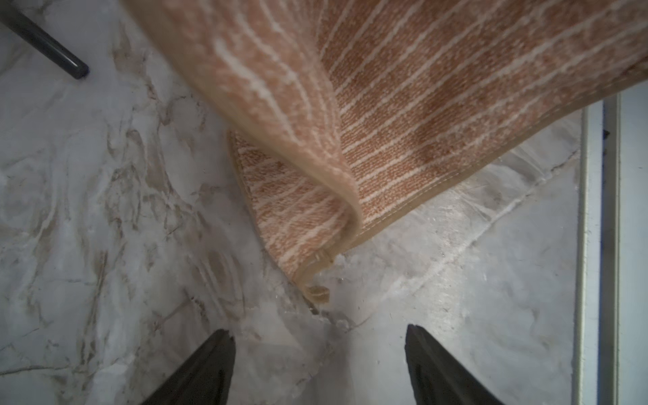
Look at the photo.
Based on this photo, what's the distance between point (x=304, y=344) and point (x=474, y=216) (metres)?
Best guess: 0.138 metres.
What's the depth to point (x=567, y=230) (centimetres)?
14.5 centimetres from the camera.
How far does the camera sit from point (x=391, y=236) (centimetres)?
It's about 15.5 centimetres away.
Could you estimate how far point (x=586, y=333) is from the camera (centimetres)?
13.4 centimetres or so.
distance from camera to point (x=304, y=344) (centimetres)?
It's 14.8 centimetres away.
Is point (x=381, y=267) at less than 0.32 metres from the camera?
Yep.
